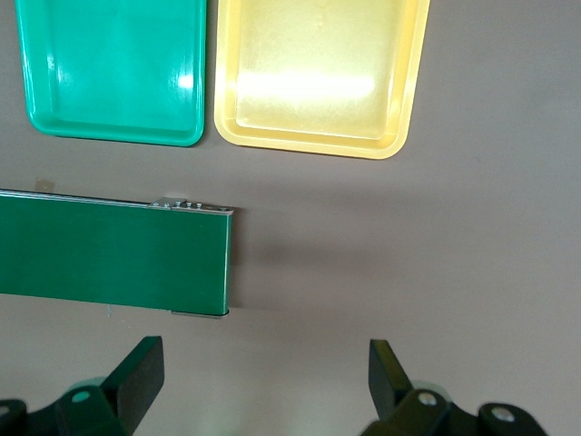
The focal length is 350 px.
Can you tell me which is farther away, pixel (329, 34) or pixel (529, 370)?
Between pixel (329, 34) and pixel (529, 370), the object deeper in the scene is pixel (529, 370).
Tell me how far into the scene pixel (147, 145) sits, measured from the camera. Report lengths in meters.
By my estimate, pixel (147, 145) is 0.523 metres from the camera.
What's the range from the camera to pixel (273, 88) in meters?
The camera sees pixel (273, 88) at a depth of 0.496 metres.
Give the depth of pixel (484, 48) relative to the camera. Report lengths in meters.
The distance between the lens and pixel (484, 48) is 0.471 metres.
Checking: how far is pixel (137, 122) from my camera right now in meters?
The scene depth at pixel (137, 122) is 0.514 metres.
Work out how far pixel (435, 243) is from the camera's viewpoint. Report lengths in meters.
The estimated depth of pixel (435, 243) from the camera is 0.541 metres.
Distance between pixel (484, 48) and pixel (273, 88) please
Report lengths in meters.
Between pixel (484, 48) and pixel (273, 88), the distance is 0.291 metres.
